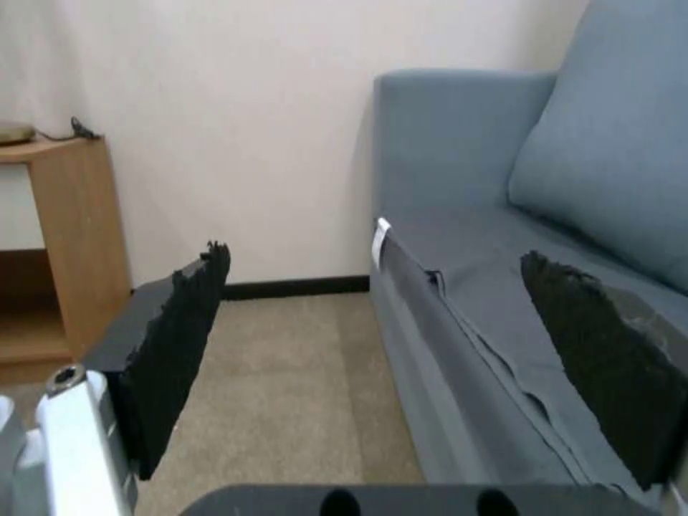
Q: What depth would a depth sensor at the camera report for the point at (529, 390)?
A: Roughly 375 mm.
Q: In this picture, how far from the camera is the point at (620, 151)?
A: Estimated at 690 mm.
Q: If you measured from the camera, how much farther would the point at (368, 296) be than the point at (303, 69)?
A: 185 mm.
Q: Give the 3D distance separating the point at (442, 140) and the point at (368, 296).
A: ~487 mm
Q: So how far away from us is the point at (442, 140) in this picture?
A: Looks like 1030 mm.
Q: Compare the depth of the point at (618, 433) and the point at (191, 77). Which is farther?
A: The more distant is the point at (191, 77).
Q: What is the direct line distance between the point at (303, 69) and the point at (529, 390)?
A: 964 mm or so.
